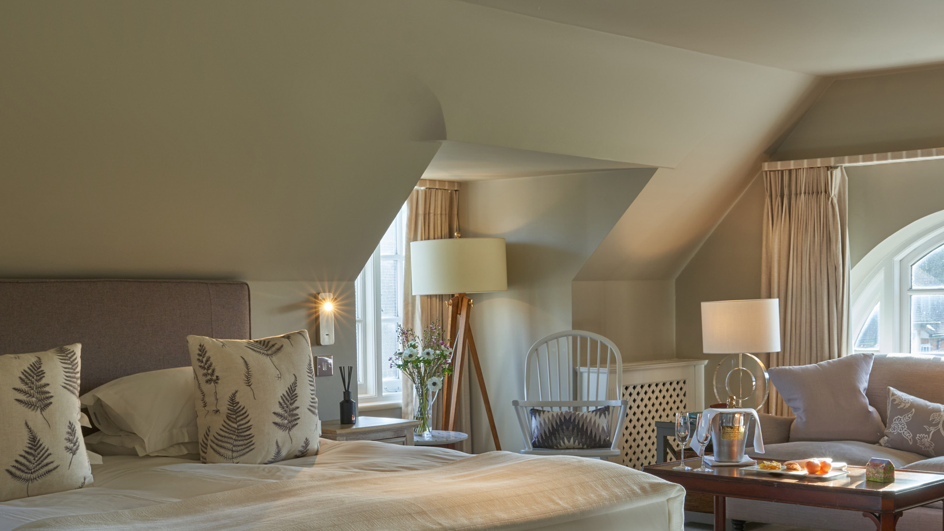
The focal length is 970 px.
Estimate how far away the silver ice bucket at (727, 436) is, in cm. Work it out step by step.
Opposite edges: (730, 409), (730, 462)
Real span ≈ 22.6 cm
Span in the image = 462 - 409 = 53 px
Distance from the camera = focal length * real span / span in the image = 970 * 22.6 / 53 = 413.6 cm
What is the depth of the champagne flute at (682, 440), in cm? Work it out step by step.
Opposite edges: (682, 411), (682, 470)
Real span ≈ 24.5 cm
Span in the image = 470 - 411 = 59 px
Distance from the camera = focal length * real span / span in the image = 970 * 24.5 / 59 = 402.8 cm
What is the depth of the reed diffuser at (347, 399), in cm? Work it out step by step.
Opposite edges: (347, 365), (348, 424)
Real span ≈ 28.4 cm
Span in the image = sqrt((348 - 347)^2 + (424 - 365)^2) = 59 px
Distance from the camera = focal length * real span / span in the image = 970 * 28.4 / 59 = 466.9 cm
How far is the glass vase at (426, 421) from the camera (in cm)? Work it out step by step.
Opposite edges: (438, 381), (427, 441)
Real span ≈ 33.7 cm
Span in the image = sqrt((438 - 427)^2 + (441 - 381)^2) = 61 px
Distance from the camera = focal length * real span / span in the image = 970 * 33.7 / 61 = 535.9 cm
